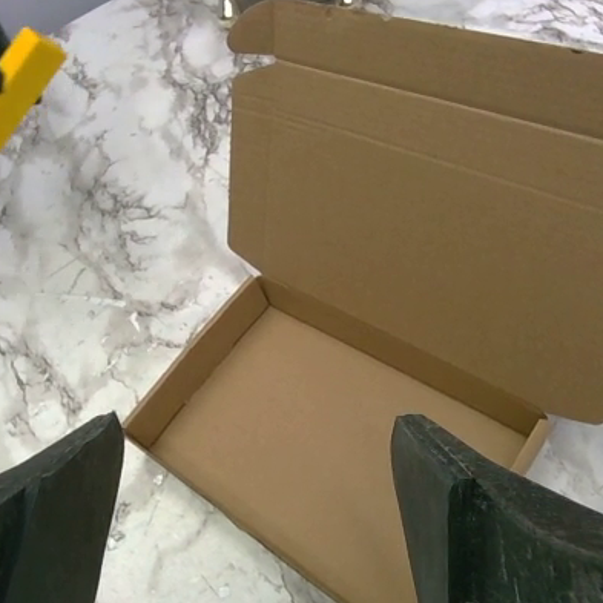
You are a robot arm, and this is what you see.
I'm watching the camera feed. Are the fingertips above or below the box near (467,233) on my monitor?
The fingertips appear below the box near (467,233) in the image.

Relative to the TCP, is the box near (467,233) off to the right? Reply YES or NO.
YES

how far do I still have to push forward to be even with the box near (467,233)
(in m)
Approx. 0.142 metres.

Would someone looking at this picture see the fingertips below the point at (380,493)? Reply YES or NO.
NO.

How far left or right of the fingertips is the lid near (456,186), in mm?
89 millimetres right.

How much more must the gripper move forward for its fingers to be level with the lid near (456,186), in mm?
Looks like 155 millimetres.

